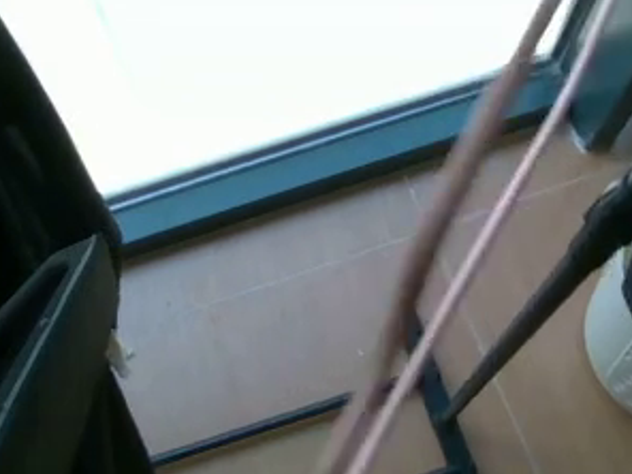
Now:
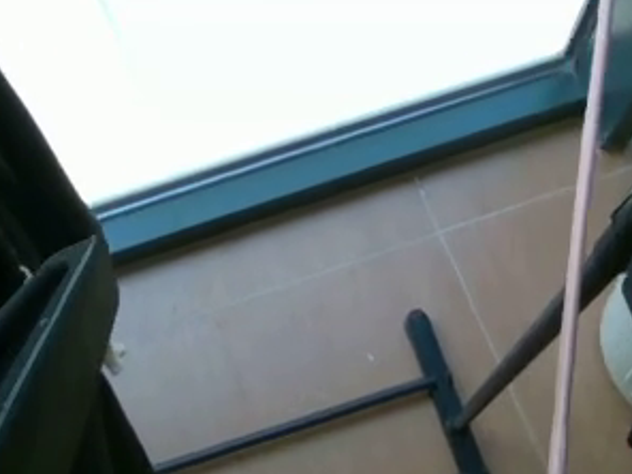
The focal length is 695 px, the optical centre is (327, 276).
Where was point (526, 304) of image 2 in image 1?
[510, 300]
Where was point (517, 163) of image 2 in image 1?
[505, 162]
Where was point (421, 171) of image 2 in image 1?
[411, 170]
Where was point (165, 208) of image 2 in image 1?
[158, 204]
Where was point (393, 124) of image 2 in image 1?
[384, 124]
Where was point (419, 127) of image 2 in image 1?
[409, 126]
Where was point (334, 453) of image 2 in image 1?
[324, 446]
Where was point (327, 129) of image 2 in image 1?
[319, 128]
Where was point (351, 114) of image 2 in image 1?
[342, 113]
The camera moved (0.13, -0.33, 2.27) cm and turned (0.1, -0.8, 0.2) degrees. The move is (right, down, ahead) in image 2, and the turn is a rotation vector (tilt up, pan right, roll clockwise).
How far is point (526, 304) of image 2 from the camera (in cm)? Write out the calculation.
Same point in image 1: (510, 300)
Lens distortion: small
Without the rotation = (510, 300) rotated by (-0.1, 0.8, -0.2) degrees = (521, 301)
Disparity in x = 521 − 526 = -5 px, too small to triangulate
Estimated depth ≈ 117.2 cm
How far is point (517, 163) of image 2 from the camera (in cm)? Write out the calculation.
Same point in image 1: (505, 162)
Lens distortion: small
Without the rotation = (505, 162) rotated by (-0.1, 0.8, -0.2) degrees = (515, 162)
Disparity in x = 515 − 517 = -2 px, too small to triangulate
Estimated depth ≈ 128.2 cm
